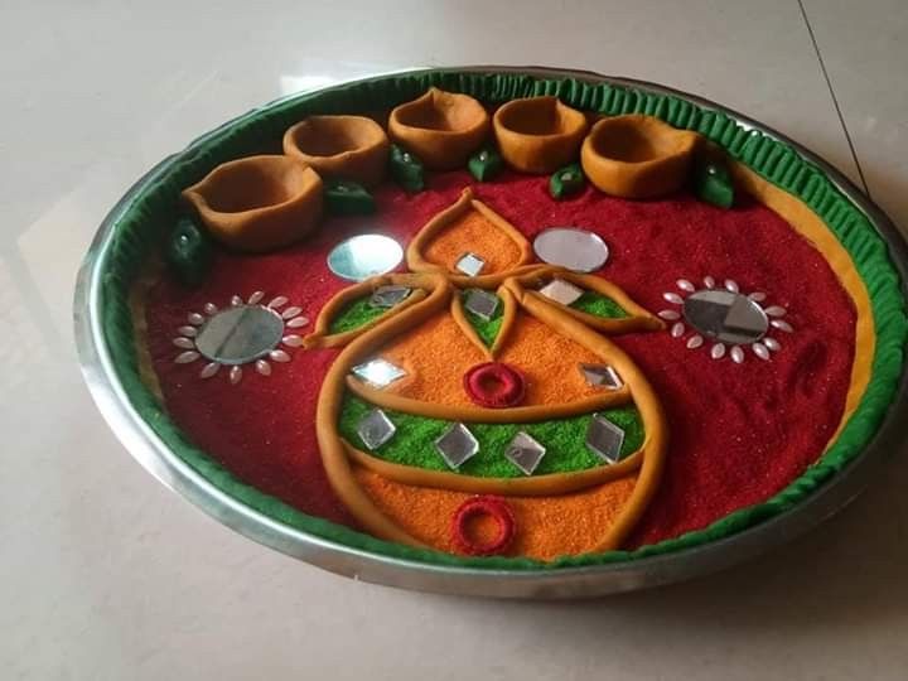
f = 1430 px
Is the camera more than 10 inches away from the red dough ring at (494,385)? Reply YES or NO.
YES.

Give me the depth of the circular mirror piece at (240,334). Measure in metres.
The z-distance from the camera to the circular mirror piece at (240,334) is 0.494 metres.

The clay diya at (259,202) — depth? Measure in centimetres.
The clay diya at (259,202) appears at a camera distance of 53.9 centimetres.

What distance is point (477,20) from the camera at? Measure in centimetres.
In this image, the depth of point (477,20) is roughly 67.3 centimetres.

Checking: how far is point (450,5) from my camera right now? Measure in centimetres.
Seen from the camera, point (450,5) lies at a depth of 68.6 centimetres.

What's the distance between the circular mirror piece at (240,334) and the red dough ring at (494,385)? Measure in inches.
The real-world distance between the circular mirror piece at (240,334) and the red dough ring at (494,385) is approximately 3.6 inches.

